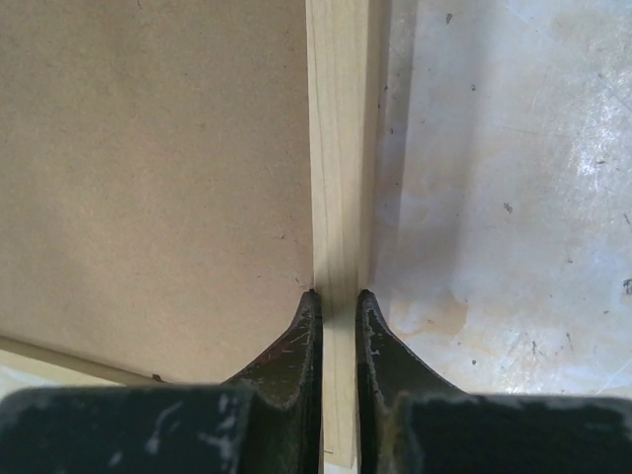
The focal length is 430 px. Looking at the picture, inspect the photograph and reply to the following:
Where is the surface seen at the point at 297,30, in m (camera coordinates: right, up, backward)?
(-0.004, 0.052, -0.109)

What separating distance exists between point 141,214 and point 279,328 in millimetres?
66

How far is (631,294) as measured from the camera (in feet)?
0.394

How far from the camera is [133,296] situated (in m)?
0.188

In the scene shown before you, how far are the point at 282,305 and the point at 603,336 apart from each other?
0.111m

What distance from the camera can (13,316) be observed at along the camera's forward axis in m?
0.232

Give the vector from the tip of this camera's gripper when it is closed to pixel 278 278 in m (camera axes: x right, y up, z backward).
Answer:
(-0.023, 0.006, -0.006)

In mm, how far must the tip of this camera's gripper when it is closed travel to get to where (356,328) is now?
44

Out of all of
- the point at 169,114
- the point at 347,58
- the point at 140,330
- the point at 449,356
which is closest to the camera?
the point at 347,58

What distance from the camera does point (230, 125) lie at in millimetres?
130

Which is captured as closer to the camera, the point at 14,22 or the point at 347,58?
the point at 347,58

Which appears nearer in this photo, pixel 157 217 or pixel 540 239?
pixel 540 239

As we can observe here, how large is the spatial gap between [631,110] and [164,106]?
0.129 meters

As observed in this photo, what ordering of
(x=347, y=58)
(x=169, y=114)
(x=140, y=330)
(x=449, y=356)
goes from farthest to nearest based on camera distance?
(x=140, y=330) > (x=449, y=356) > (x=169, y=114) > (x=347, y=58)

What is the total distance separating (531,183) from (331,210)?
2.24 inches

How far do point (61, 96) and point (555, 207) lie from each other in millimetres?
158

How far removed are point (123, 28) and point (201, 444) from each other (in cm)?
12.8

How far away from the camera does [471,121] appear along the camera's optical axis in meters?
0.112

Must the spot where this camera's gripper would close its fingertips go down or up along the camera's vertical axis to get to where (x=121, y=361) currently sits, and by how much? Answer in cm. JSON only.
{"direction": "down", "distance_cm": 4.0}

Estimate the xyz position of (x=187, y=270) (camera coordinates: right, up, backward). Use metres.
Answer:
(-0.049, -0.013, -0.168)

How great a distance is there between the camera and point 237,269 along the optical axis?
6.27 inches

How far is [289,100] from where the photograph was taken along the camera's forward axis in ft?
0.391

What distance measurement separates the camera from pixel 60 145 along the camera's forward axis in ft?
0.517

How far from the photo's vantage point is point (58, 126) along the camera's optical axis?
154 mm

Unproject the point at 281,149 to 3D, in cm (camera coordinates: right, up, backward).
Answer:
(-1.0, 2.6, -12.8)

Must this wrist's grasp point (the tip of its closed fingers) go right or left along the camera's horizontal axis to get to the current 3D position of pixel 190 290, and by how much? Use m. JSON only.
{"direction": "left", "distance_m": 0.060}
